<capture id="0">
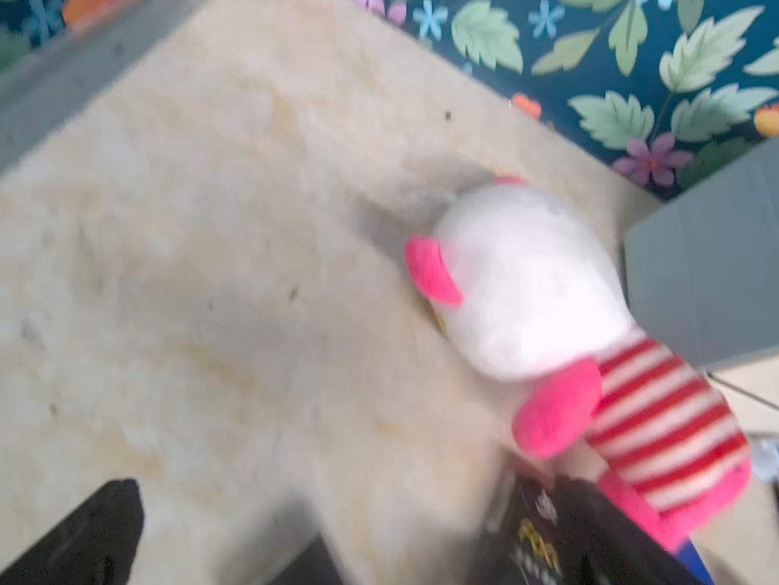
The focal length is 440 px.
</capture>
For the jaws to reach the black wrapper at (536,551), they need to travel 0.087 m right, 0.127 m down and 0.065 m forward.
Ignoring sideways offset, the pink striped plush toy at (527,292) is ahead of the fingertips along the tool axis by 0.119 m.
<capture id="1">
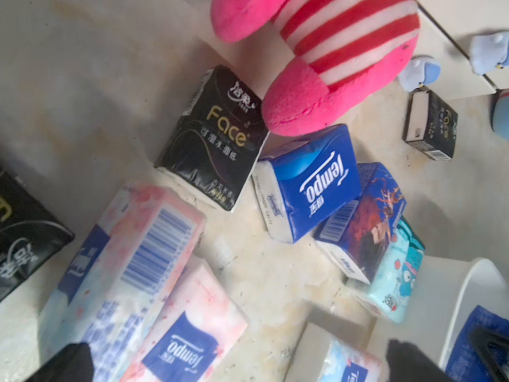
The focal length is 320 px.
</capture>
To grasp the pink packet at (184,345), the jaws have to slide left.
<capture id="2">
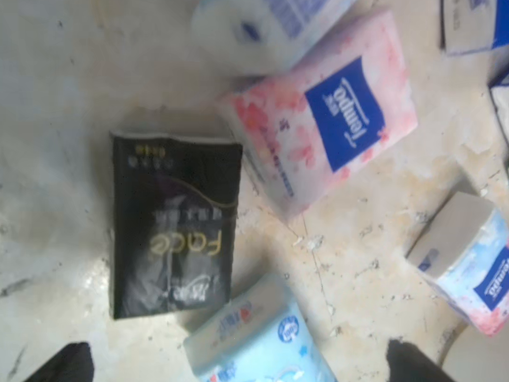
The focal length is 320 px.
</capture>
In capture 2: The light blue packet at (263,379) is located 0.052 m from the end effector's fingertips.
